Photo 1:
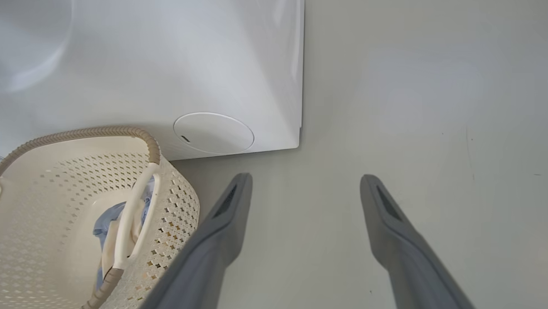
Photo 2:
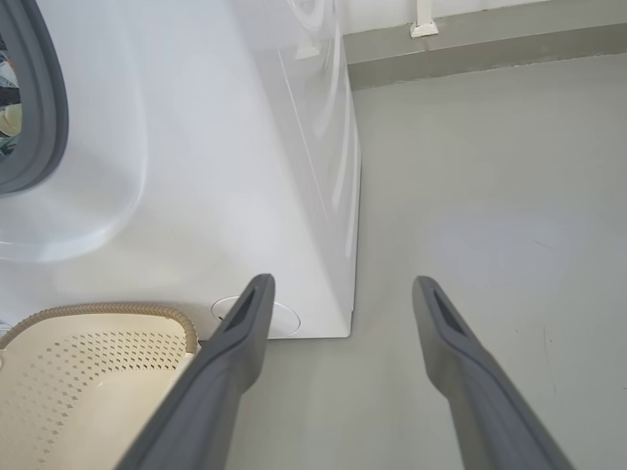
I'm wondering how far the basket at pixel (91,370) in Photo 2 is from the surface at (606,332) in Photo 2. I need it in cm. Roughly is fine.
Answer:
Approximately 67 centimetres
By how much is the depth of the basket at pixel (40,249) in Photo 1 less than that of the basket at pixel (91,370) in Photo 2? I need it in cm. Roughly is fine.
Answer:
7 centimetres
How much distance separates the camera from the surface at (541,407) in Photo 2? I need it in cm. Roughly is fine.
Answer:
Approximately 35 centimetres
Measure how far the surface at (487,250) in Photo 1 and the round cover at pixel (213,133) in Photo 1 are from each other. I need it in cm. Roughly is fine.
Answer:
Approximately 35 centimetres
